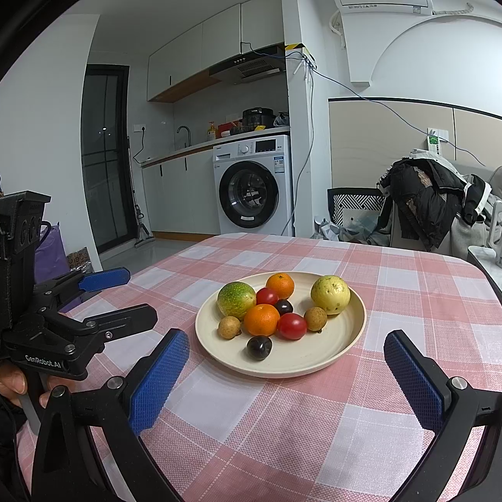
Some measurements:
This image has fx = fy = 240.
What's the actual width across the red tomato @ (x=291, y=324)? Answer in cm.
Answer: About 3.2 centimetres.
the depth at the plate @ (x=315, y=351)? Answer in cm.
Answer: About 23.9 centimetres.
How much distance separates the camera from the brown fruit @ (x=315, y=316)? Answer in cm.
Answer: About 25.9 centimetres.
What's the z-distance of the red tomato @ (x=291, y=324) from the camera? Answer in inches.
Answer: About 9.9 inches.
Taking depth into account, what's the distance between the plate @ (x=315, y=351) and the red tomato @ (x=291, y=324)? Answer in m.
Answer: About 0.038 metres.
